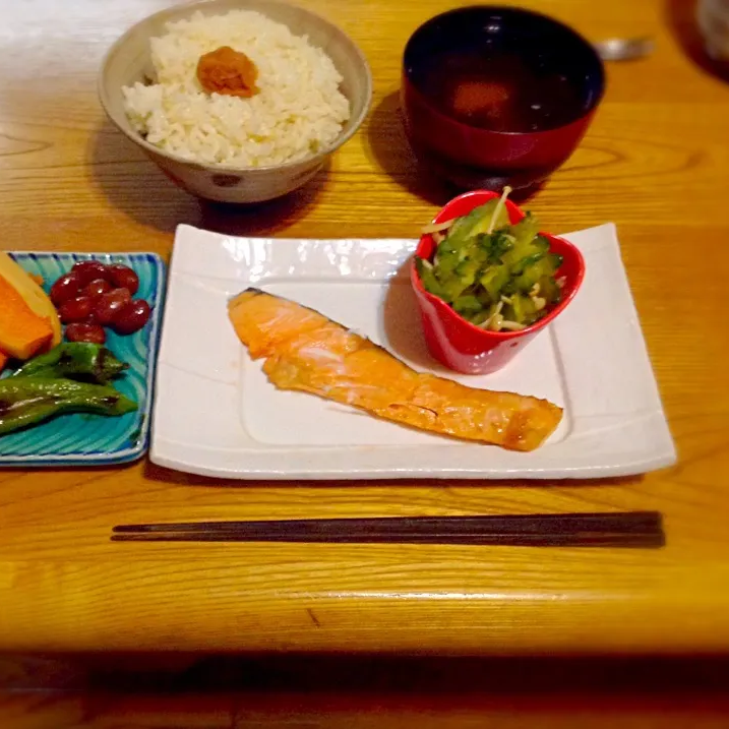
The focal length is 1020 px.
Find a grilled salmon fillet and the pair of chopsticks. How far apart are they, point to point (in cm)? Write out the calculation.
Grilled salmon fillet: pixel (380, 377), depth ~ 43.7 cm
Pair of chopsticks: pixel (417, 532), depth ~ 40.2 cm
Gap across the image ~ 6.2 cm
Depth gap = 43.7 - 40.2 = 3.5 cm
Total distance = sqrt(gap across the image**2 + depth gap**2) = sqrt(6.2**2 + 3.5**2) = 7.1 cm
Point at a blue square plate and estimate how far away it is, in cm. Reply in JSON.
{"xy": [38, 445], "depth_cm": 41.4}
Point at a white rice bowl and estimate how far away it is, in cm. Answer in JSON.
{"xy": [236, 120], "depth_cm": 46.6}
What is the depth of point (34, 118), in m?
0.544
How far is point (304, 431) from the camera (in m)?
0.427
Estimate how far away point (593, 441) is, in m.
0.422
